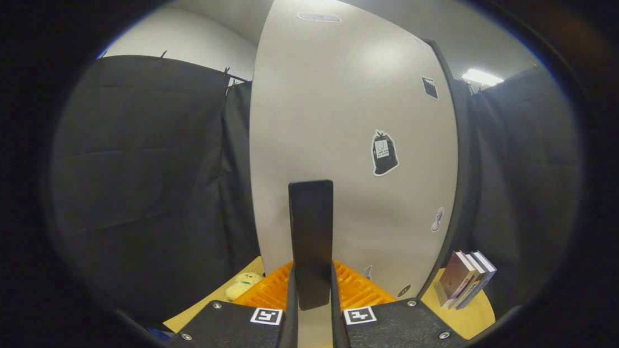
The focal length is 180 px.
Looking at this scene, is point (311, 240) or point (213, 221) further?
point (213, 221)

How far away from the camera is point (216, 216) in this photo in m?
1.067

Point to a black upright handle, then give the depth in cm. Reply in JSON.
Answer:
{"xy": [311, 222], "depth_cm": 11.9}

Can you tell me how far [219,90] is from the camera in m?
1.219

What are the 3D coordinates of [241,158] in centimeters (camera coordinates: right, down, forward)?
(-45.3, -12.6, 115.7)

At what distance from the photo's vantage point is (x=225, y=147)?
117.7cm

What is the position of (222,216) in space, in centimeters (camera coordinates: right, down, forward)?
(-58.6, 31.7, 109.7)

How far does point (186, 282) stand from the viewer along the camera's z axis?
788 mm

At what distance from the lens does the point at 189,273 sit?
32.67 inches

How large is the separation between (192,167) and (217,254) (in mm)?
681

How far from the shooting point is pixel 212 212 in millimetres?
1056

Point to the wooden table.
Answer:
(474, 316)

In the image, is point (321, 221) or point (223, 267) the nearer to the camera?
point (321, 221)

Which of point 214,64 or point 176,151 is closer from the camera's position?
point 176,151

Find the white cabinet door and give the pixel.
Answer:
(346, 116)

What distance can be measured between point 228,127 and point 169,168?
54.3 cm

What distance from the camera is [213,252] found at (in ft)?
3.261

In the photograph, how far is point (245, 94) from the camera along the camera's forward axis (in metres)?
1.287

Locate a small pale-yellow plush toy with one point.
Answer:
[243,283]

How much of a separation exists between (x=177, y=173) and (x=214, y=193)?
0.992ft

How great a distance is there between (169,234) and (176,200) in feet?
0.807
